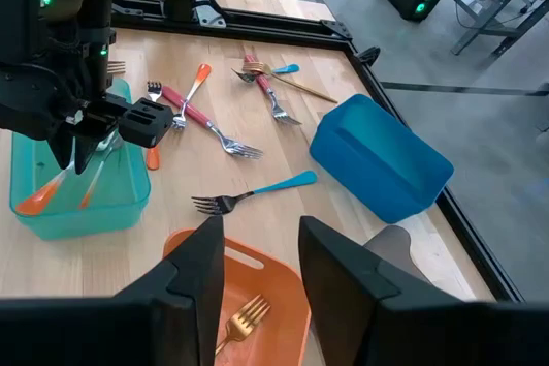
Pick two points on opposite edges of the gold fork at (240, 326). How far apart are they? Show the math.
Actual size ≈ 2.6 cm
Endpoints: (230, 317), (249, 335)
Size in pixels = √((249 - 230)² + (335 - 317)²) = 26 px
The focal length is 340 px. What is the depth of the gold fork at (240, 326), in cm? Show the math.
Depth = focal length · actual size / size in pixels = 340 · 2.6 / 26 = 34.0 cm
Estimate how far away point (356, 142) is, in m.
0.56
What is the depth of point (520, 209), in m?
1.97
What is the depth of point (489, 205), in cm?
193.0
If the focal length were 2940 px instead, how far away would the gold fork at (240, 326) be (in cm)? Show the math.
Depth = focal length · actual size / size in pixels = 2940 · 2.6 / 26 = 294.0 cm
